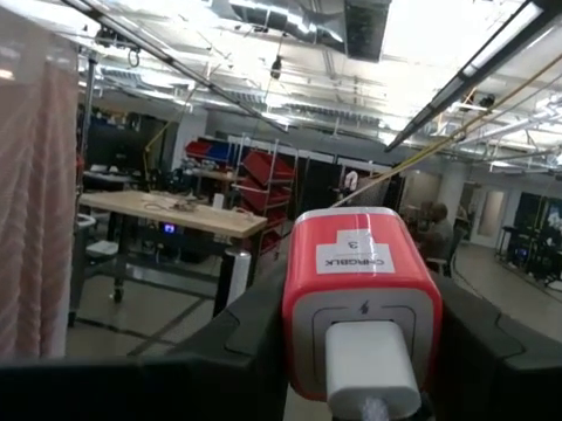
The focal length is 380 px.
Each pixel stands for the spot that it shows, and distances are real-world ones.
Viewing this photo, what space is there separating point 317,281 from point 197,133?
195.28 inches

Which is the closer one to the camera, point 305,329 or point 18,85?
point 305,329

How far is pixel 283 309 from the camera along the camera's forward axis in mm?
78

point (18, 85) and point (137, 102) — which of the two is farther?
point (137, 102)

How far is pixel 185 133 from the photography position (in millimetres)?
4769

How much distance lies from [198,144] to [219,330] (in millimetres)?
4810

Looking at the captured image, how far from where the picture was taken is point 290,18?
98.85 inches

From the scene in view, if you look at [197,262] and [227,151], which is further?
[227,151]

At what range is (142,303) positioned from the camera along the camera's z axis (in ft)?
11.638

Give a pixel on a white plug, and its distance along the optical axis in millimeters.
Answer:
[371, 365], 67 millimeters

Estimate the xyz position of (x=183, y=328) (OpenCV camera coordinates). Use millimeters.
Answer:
(-804, 978, 3224)

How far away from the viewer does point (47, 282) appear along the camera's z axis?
49.87 inches

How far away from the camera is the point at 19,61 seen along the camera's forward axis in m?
1.093

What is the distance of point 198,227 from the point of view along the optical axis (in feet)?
8.869

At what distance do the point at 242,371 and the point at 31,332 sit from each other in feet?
4.828

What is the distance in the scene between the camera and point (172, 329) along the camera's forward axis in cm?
317.4

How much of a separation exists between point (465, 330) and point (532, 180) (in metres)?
5.323

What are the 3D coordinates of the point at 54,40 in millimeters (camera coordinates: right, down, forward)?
(-673, -509, 1197)
